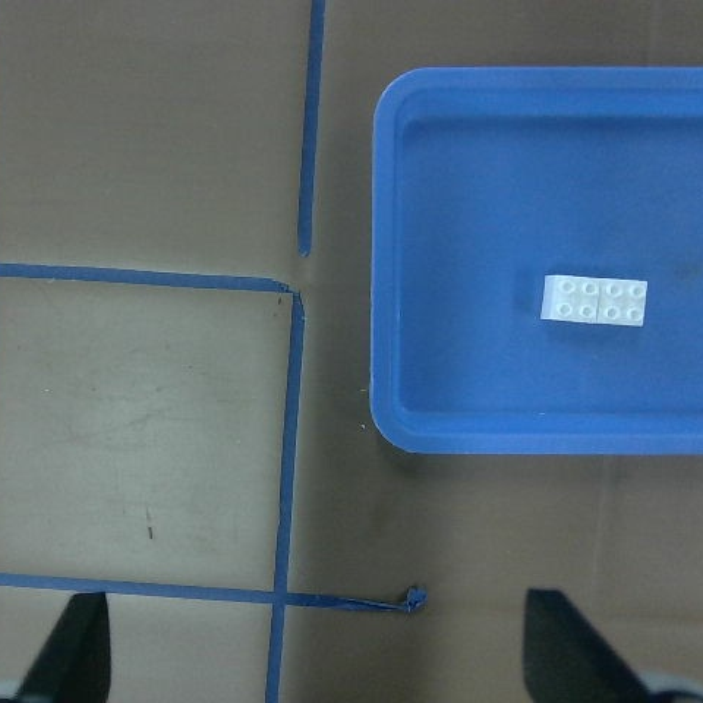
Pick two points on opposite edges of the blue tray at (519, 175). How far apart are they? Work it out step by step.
Real size ≈ 26.2 cm
Edges: (552, 69), (552, 451)
Size in the image = 451 - 69 = 382 px
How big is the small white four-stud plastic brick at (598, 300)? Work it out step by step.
Real size ≈ 7.0 cm
Edges: (543, 297), (644, 304)
Size in the image = √((644 - 543)² + (304 - 297)²) = 101 px
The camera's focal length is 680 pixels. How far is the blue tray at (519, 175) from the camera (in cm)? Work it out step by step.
Depth = focal length × real size / size in the image = 680 × 26.2 / 382 = 46.6 cm
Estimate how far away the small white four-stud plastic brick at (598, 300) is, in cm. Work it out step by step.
Depth = focal length × real size / size in the image = 680 × 7.0 / 101 = 47.1 cm
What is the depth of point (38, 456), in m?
0.522
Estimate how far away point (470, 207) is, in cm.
49.5
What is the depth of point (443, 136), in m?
0.491
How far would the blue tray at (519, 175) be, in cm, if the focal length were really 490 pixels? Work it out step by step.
Depth = focal length × real size / size in the image = 490 × 26.2 / 382 = 33.6 cm
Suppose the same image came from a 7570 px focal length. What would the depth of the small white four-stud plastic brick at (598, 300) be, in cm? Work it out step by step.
Depth = focal length × real size / size in the image = 7570 × 7.0 / 101 = 524.7 cm
